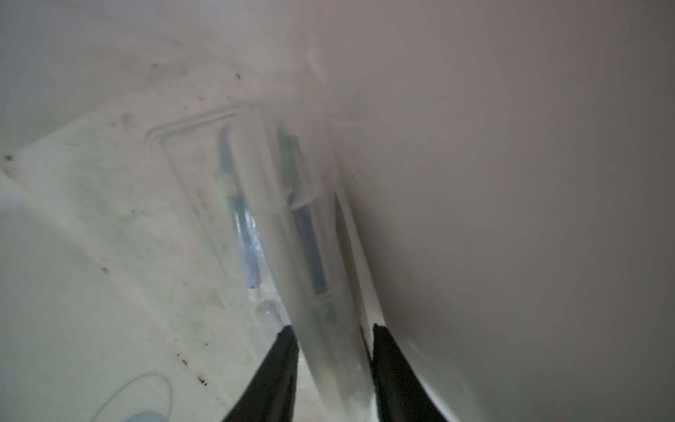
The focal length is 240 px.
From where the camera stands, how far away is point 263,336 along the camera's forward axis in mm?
147

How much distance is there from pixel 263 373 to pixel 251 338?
0.287 ft

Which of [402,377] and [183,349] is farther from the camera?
[183,349]

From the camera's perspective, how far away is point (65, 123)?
4.03 inches

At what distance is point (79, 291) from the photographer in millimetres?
116

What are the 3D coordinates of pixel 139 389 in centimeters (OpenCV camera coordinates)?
(-11.0, 9.5, 13.3)

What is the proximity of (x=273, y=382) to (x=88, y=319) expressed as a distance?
11.9 centimetres

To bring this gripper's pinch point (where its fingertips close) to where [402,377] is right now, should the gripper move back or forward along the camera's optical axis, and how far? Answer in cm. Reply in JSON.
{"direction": "back", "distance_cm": 2.7}

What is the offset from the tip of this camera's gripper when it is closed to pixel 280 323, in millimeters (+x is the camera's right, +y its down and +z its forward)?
(-33, 15, 49)

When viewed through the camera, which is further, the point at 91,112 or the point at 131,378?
the point at 131,378

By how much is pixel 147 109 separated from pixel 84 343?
11.5cm

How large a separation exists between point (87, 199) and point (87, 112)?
0.121ft

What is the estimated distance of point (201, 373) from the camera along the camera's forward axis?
0.469 feet

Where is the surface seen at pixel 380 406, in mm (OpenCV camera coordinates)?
(16, 65, 82)

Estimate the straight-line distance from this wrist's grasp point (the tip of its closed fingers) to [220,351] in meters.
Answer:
0.09

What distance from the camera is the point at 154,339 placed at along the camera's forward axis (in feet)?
0.43

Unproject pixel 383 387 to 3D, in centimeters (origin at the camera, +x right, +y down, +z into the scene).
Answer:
(1.6, 5.4, 7.6)

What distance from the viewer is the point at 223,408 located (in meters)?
0.15

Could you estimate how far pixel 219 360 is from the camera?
0.14 metres

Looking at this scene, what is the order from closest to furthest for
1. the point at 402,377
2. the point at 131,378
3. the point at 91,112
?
the point at 402,377 → the point at 91,112 → the point at 131,378

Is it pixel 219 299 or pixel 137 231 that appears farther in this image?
pixel 219 299

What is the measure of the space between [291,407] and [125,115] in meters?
0.14

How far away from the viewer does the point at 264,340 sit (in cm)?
14.8

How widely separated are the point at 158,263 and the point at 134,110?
2.79 inches

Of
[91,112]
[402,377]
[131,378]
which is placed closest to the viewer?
[402,377]

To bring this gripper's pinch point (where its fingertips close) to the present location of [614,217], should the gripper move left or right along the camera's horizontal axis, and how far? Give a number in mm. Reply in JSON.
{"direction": "right", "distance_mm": 44}

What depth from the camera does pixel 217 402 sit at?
0.15 m
